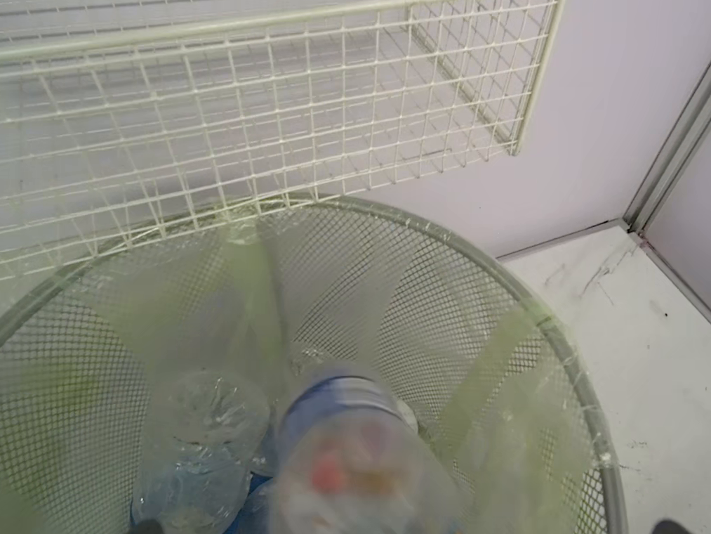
If I'm looking through this camera, how far away is the surface at (71, 320)? Reply in plain English.
The scene depth at the surface at (71, 320) is 238mm.

How distant is the surface at (585, 403) from the surface at (373, 206)? Reply in plain English.
The surface at (373, 206) and the surface at (585, 403) sit about 141mm from each other.

Measured from the camera, is the surface at (211, 0) farther than the surface at (448, 277)? (Y/N)
Y

